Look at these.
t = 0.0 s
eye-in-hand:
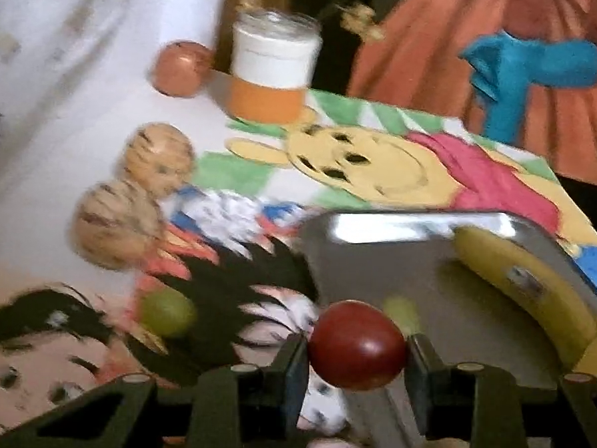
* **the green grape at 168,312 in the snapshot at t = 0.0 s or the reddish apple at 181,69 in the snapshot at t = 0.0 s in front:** The green grape.
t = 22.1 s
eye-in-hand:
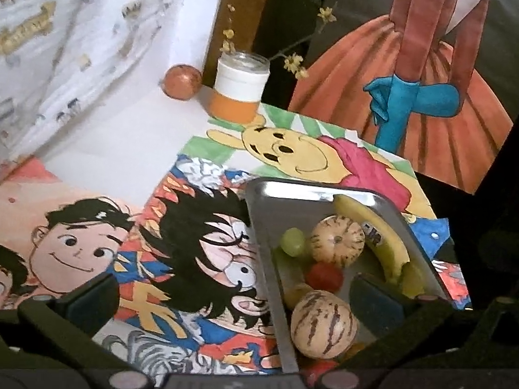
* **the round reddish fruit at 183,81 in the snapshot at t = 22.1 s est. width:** 65 mm.
